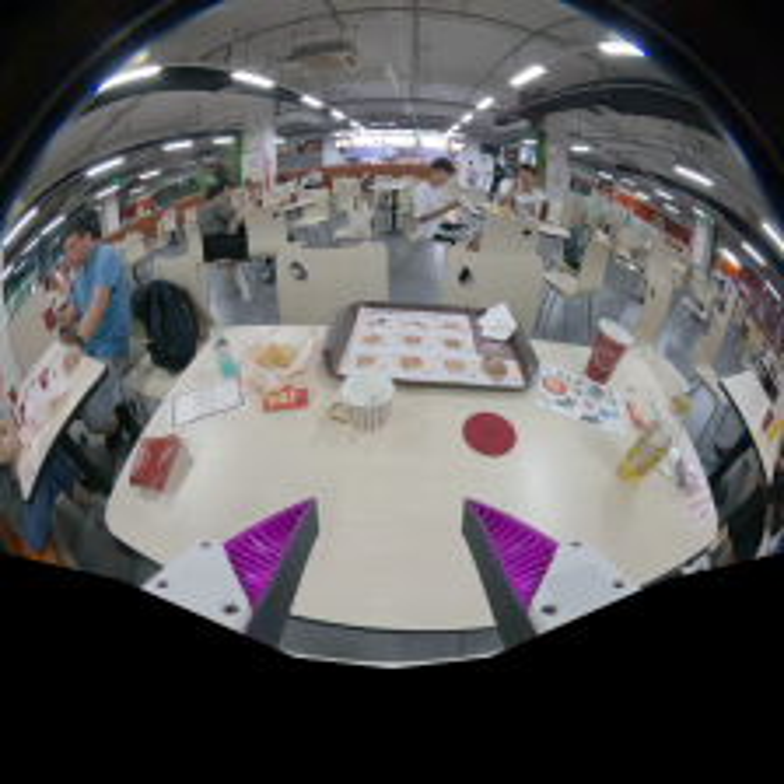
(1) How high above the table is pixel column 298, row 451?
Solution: 0.0 cm
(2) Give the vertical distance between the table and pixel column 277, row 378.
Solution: 2.7 cm
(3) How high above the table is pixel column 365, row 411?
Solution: 4.6 cm
